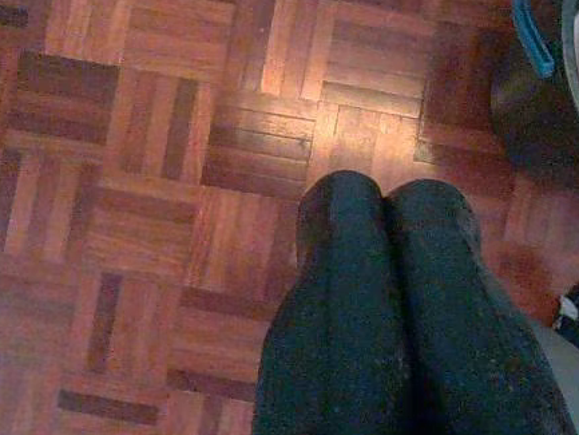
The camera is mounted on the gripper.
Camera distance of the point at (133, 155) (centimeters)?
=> 66.2cm
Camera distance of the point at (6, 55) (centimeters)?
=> 67.0cm
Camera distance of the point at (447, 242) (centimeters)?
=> 7.1cm
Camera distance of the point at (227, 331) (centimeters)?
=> 66.4cm
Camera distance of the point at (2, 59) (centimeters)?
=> 67.1cm
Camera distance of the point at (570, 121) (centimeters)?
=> 35.6cm
